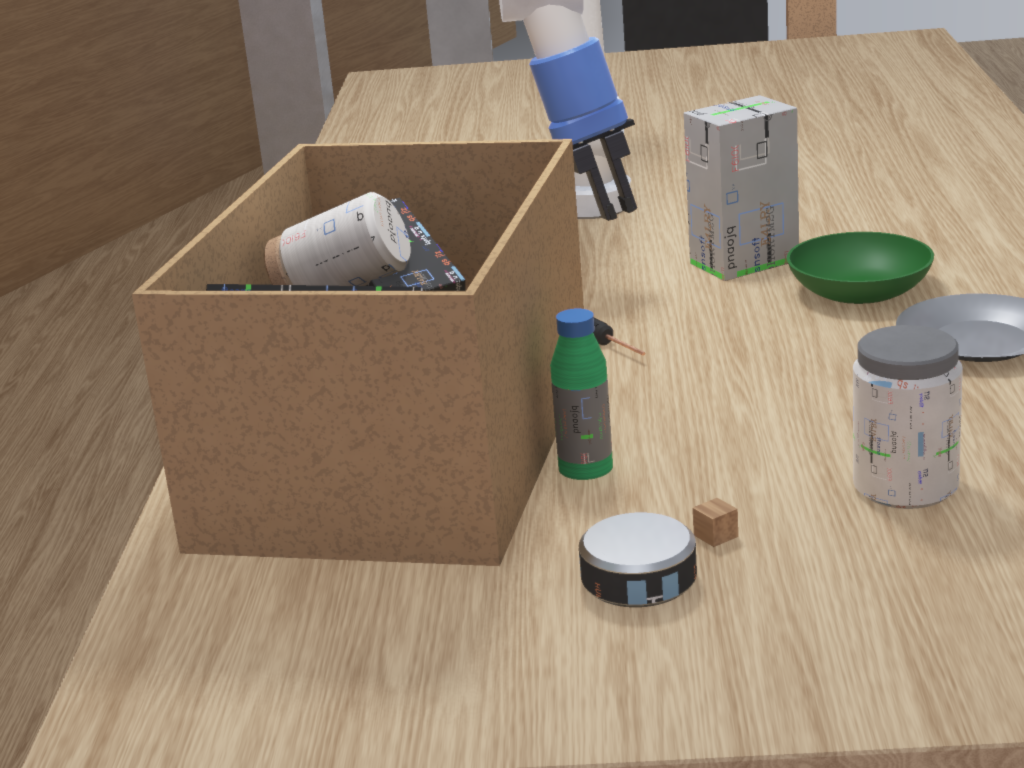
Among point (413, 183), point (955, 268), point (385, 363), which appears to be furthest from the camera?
point (955, 268)

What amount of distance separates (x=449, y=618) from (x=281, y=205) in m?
0.48

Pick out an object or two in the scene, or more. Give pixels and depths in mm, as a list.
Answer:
- cube (715, 522): 1284 mm
- bowl (860, 265): 1774 mm

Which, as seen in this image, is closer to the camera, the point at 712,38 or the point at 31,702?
the point at 31,702

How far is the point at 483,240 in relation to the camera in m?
1.59

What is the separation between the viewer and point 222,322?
4.117ft

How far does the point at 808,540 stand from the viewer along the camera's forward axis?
1.29 metres

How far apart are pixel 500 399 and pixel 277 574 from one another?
218 millimetres

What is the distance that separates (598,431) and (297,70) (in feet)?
11.68

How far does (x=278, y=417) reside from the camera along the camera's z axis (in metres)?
1.28

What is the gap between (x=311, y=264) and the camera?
1430 mm

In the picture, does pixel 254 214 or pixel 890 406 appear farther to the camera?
pixel 254 214

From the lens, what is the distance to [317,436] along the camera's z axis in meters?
1.28

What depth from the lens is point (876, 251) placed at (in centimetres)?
177.5

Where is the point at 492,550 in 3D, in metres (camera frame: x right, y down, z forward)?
(-0.015, 0.125, 1.287)

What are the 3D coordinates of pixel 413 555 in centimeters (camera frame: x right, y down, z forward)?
(-7.5, 13.1, 130.4)

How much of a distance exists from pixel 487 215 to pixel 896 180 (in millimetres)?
680

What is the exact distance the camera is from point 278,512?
1314 mm
